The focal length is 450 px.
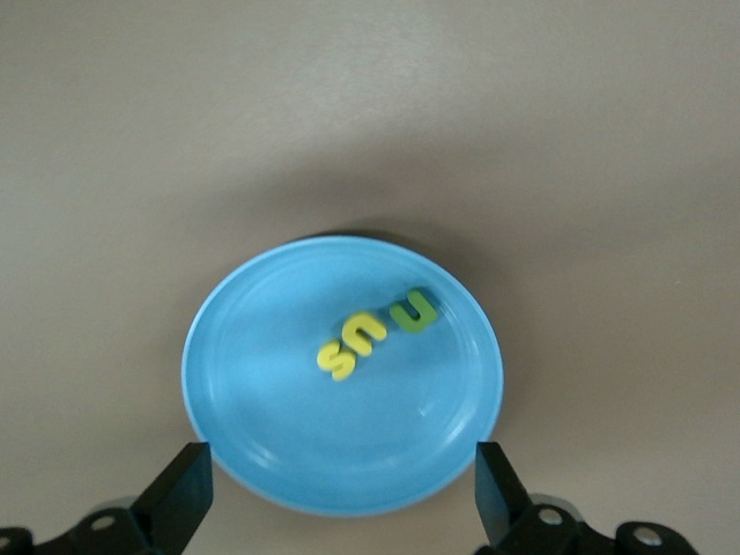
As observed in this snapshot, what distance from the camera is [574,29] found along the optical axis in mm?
232

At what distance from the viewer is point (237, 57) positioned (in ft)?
0.770

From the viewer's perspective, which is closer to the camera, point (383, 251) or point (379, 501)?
point (383, 251)

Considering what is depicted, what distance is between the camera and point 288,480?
30.7 cm

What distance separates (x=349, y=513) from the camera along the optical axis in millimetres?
305

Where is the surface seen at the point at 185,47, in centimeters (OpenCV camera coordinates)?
(-9.8, -12.3, 23.3)

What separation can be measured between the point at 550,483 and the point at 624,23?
30.1cm

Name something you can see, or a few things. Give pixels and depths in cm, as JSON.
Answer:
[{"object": "blue plate", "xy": [256, 441], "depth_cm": 30.1}]

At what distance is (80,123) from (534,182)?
25.6cm

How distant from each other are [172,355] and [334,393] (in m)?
0.109

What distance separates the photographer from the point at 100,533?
9.9 cm

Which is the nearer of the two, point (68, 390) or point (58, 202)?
point (58, 202)

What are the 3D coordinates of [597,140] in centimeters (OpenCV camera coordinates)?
(12.6, -8.0, 25.1)

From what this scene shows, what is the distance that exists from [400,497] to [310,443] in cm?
7.2

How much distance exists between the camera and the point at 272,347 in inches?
11.22

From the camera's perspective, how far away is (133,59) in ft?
0.768

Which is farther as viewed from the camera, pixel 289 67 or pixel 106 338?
pixel 106 338

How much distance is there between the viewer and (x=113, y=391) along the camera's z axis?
30.1 centimetres
